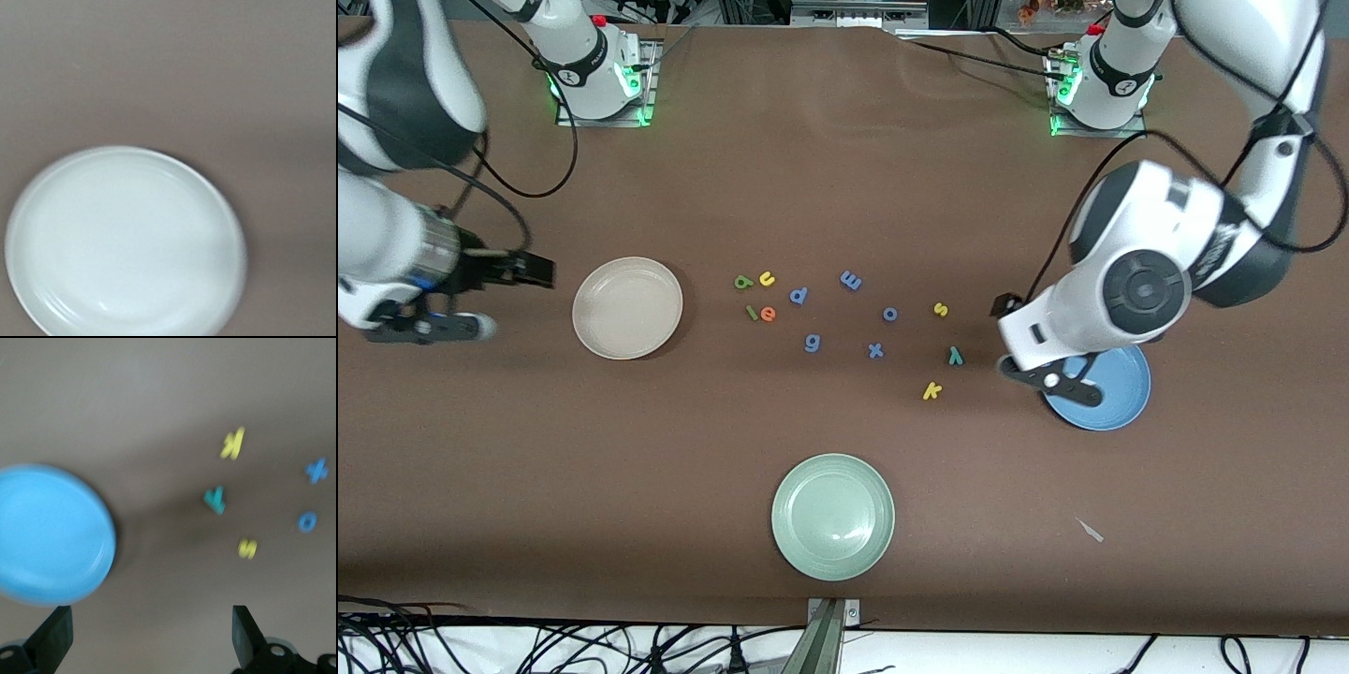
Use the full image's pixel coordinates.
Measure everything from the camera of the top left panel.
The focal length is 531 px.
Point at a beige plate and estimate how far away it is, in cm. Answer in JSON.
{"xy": [125, 256], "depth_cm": 46.9}
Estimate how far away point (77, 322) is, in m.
0.488
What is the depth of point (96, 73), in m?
0.419
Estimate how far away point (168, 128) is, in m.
0.432
